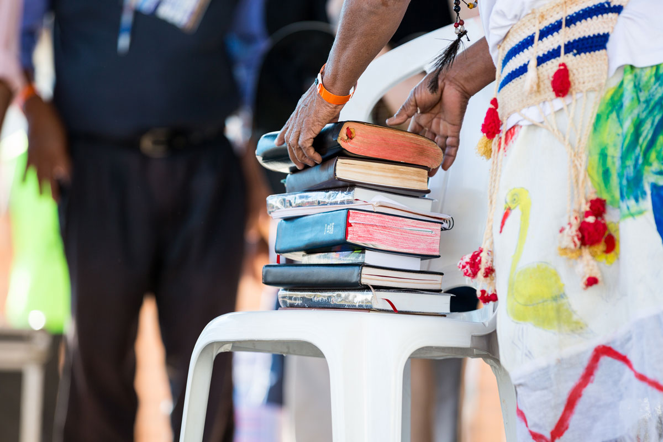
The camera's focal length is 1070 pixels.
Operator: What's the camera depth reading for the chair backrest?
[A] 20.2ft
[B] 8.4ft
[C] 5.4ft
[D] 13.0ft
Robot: [C]
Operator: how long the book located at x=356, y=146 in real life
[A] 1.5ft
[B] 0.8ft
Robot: [B]
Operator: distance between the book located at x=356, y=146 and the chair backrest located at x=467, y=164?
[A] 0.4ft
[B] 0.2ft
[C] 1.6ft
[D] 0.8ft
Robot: [D]
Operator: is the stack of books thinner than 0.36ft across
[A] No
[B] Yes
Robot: [A]
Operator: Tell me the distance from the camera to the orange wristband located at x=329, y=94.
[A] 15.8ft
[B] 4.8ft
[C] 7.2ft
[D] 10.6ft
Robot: [B]
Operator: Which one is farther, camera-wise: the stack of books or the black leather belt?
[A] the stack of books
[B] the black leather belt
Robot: [B]
